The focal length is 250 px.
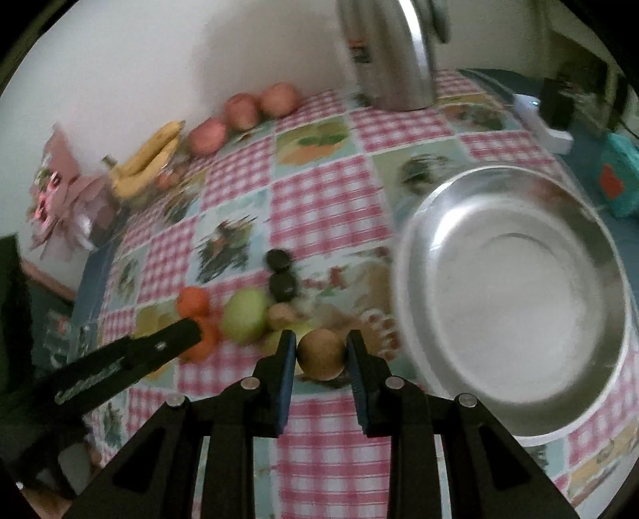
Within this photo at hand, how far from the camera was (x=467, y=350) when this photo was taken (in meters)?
0.153

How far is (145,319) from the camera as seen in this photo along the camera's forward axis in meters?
0.285

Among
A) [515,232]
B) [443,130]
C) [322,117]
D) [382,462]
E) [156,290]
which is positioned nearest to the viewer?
[382,462]

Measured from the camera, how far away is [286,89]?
33.7cm

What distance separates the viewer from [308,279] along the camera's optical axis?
0.734ft

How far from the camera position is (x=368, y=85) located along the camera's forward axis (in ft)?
0.915

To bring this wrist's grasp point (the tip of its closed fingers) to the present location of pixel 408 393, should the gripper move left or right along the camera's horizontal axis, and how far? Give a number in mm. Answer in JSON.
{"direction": "right", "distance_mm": 29}

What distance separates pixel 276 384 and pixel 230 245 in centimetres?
22.8

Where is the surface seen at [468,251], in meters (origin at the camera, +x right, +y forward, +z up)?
(0.129, 0.183, 0.020)

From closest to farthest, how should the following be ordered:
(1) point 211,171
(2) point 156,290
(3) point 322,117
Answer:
(2) point 156,290 < (3) point 322,117 < (1) point 211,171

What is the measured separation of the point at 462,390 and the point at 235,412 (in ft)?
0.489

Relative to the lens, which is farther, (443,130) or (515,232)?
(443,130)

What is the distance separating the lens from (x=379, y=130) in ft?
0.912

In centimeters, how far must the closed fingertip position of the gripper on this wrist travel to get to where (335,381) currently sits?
7.0

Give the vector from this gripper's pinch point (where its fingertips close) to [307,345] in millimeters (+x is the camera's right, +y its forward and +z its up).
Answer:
(-7, -9, 1)

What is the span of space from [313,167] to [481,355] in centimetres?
27.1

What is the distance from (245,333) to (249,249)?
0.107 meters

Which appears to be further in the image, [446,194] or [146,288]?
[146,288]

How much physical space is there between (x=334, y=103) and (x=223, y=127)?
0.699ft

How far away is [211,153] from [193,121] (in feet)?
0.365

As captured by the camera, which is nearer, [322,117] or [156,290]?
[156,290]

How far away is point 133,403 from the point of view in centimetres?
23.2

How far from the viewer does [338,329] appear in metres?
0.196

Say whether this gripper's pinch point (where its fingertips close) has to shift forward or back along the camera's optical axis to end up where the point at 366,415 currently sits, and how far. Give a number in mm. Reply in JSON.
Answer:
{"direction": "back", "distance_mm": 59}

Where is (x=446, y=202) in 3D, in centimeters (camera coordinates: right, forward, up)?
(11.0, 18.5, 6.2)

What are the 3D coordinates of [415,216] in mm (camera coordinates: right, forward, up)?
(76, 177, 45)

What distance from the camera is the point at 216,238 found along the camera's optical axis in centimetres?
29.3
